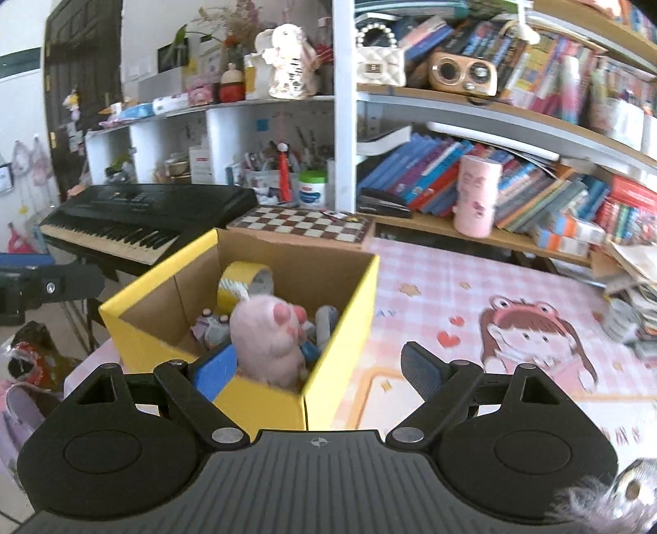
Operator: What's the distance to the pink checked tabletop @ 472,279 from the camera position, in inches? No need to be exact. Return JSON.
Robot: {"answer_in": 20}
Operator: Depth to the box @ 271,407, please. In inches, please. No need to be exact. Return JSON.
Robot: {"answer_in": 8}
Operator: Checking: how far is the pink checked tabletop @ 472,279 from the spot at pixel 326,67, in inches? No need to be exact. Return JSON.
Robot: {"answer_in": 22}
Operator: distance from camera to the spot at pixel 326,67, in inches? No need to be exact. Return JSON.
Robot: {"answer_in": 24}
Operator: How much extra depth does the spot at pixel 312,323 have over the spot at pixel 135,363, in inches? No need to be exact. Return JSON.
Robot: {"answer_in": 4}
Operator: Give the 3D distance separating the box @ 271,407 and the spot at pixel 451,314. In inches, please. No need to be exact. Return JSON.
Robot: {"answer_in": 13}
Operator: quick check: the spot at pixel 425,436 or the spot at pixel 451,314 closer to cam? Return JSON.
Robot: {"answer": "spot at pixel 425,436"}
